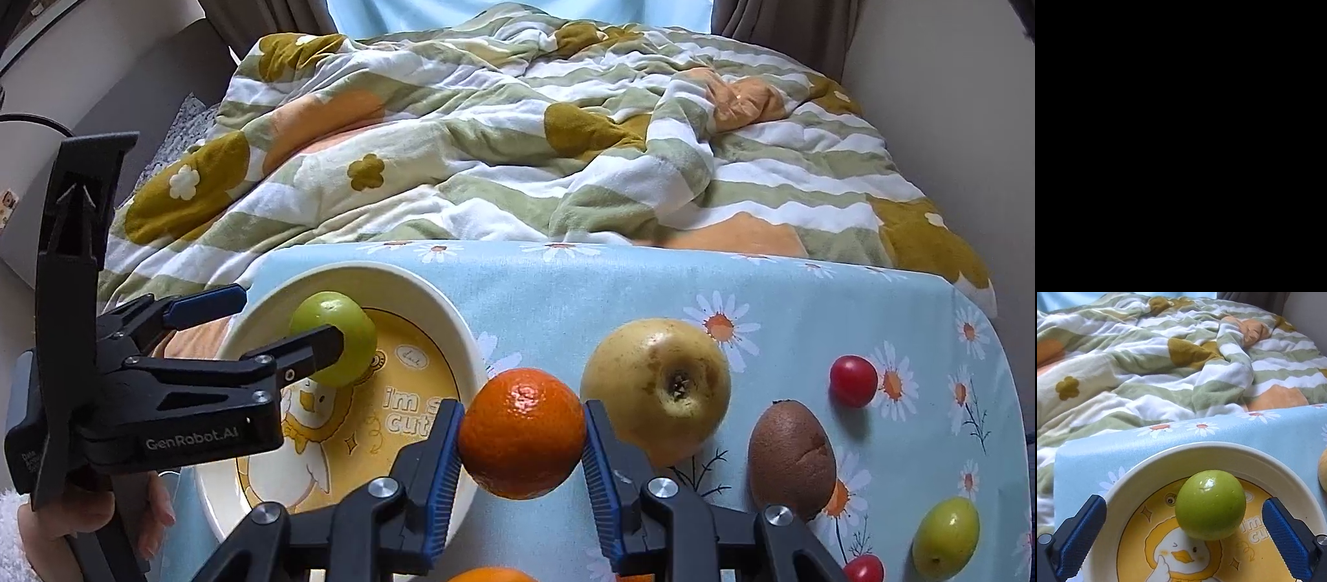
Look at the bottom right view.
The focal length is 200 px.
check: width of the green apple seen at 1210,505 < 0.081 m?
a: No
b: Yes
b
Give the 3D distance separating the cream duck-print plate seen at 1128,490 and the green apple seen at 1210,505.
a: 0.06 m
b: 0.18 m
c: 0.11 m
d: 0.04 m
a
Of the green apple seen at 1210,505 and the cream duck-print plate seen at 1128,490, which one is farther from the camera?
a: the green apple
b: the cream duck-print plate
b
